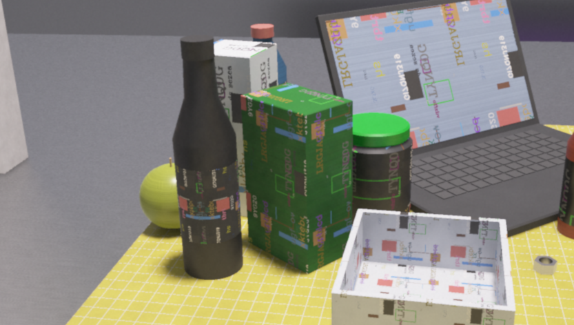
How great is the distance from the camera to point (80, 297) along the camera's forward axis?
211.6 cm

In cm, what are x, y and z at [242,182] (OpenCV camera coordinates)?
(-5.1, 2.3, 81.4)

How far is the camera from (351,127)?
0.69m

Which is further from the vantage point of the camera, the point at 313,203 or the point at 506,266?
the point at 313,203

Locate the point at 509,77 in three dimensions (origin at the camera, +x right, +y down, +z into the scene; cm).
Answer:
(32.5, -12.4, 105.2)

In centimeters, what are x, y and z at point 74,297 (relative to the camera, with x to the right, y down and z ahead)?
(-62.6, 39.7, 211.7)

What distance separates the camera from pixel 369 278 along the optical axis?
0.69m

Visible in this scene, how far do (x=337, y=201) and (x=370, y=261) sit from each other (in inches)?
2.80

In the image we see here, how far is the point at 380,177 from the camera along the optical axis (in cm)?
76.2

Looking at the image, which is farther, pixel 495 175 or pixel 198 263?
pixel 495 175

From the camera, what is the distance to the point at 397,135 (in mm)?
755

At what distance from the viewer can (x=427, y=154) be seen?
0.96 meters

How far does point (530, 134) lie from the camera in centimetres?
102.3

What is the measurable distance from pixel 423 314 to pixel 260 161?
23.7cm

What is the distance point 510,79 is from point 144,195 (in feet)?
1.89

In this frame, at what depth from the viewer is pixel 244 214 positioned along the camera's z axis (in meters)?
0.83

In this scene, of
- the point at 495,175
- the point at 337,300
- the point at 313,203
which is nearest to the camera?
the point at 337,300

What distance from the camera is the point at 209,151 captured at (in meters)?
0.65

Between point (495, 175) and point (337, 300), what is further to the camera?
point (495, 175)

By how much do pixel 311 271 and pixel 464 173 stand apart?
0.949 ft

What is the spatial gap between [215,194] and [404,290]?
0.649 ft

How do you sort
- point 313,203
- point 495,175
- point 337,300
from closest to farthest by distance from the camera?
point 337,300 < point 313,203 < point 495,175

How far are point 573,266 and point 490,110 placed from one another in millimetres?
367
